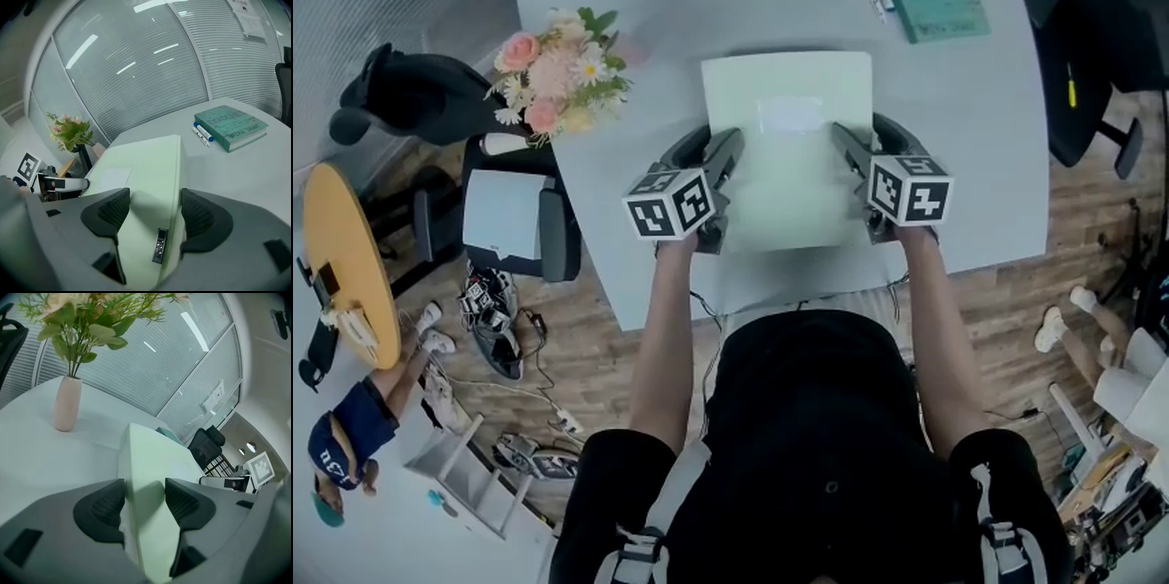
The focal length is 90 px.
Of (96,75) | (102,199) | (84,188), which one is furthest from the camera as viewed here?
(96,75)

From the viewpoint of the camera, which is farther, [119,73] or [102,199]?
[119,73]

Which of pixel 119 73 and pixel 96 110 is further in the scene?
pixel 96 110

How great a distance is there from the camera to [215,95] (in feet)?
1.673

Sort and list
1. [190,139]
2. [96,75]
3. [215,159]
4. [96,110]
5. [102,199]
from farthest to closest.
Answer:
1. [96,110]
2. [96,75]
3. [190,139]
4. [215,159]
5. [102,199]

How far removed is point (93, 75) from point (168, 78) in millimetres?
673

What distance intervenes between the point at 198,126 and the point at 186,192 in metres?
0.315

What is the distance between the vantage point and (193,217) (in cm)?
5.8

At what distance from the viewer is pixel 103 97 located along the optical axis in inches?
28.91

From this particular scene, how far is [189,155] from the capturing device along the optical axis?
0.806 feet

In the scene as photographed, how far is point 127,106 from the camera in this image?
75.1 centimetres

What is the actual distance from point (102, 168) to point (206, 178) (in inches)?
10.01

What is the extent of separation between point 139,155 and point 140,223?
103 mm

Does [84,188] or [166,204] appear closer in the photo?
[166,204]

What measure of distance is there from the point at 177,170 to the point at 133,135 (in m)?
0.559

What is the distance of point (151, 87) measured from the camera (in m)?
0.616

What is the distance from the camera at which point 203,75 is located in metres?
0.450

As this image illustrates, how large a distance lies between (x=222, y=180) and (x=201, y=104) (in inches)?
24.48

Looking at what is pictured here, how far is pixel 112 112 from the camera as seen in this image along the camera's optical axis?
81.4 cm

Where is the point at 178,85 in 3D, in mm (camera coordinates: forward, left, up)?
(559, -248, 467)

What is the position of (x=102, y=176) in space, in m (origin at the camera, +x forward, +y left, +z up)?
(0.185, 0.102, -0.071)

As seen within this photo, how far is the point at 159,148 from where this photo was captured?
132 millimetres

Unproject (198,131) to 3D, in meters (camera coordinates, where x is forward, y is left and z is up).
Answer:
(0.299, -0.205, 0.058)
